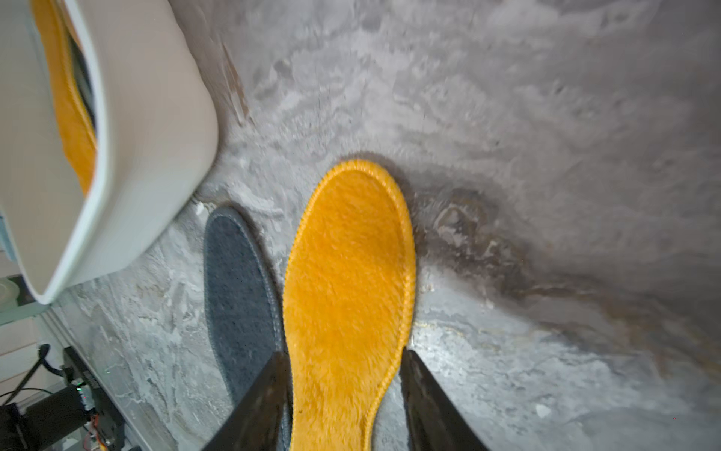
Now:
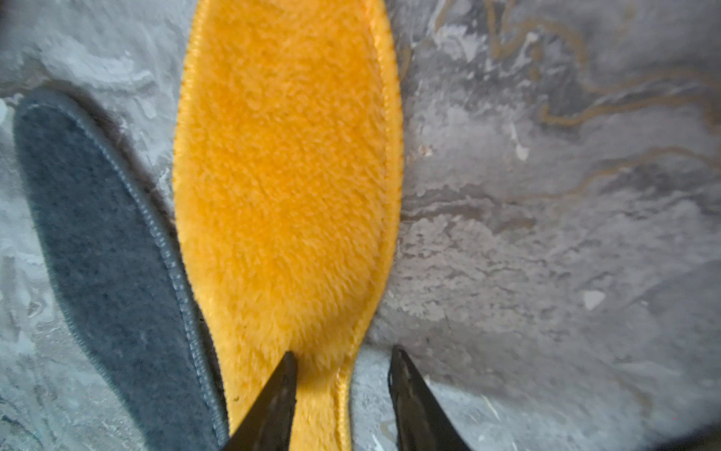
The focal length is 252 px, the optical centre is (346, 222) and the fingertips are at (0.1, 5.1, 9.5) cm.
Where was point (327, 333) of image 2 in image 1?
[361, 385]
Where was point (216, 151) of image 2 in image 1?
[311, 265]
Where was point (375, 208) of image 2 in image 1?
[395, 319]
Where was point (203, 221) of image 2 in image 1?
[299, 300]
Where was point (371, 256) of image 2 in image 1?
[391, 345]
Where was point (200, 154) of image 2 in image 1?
[302, 264]
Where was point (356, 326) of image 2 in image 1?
[380, 385]
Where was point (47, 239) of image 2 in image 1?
[209, 282]
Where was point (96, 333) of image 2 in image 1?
[224, 344]
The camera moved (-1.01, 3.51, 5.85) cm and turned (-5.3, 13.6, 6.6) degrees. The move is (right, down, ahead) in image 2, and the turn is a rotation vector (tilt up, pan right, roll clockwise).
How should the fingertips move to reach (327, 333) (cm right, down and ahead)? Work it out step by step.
Same point in image 1: (361, 385)
Lens distortion: small, but non-square pixels can throw off triangulation
Estimated depth ≈ 9.0 cm
Right of the camera ≈ -0.6 cm
Down from the camera ≈ 3.7 cm
From the fingertips = (right, down, depth) - fingertips = (-0.6, 3.7, 9.0) - (0.1, 5.1, 9.5) = (-0.7, -1.4, -0.5) cm
Between the fingers? maybe
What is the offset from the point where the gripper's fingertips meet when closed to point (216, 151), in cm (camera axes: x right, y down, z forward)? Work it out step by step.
Same point in image 1: (311, 265)
Lens distortion: small, but non-square pixels can throw off triangulation
Estimated depth ≈ 8.3 cm
Right of the camera ≈ -4.2 cm
Down from the camera ≈ -2.2 cm
From the fingertips = (right, down, depth) - fingertips = (-4.2, -2.2, 8.3) - (0.1, 5.1, 9.5) = (-4.3, -7.3, -1.2) cm
Between the fingers? no
